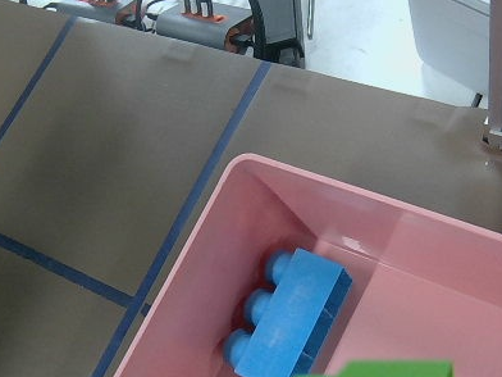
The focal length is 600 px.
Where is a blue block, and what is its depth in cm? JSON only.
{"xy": [292, 317], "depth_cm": 39.5}
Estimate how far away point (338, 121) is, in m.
0.481
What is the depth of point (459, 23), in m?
0.467
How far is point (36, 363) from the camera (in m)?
0.484
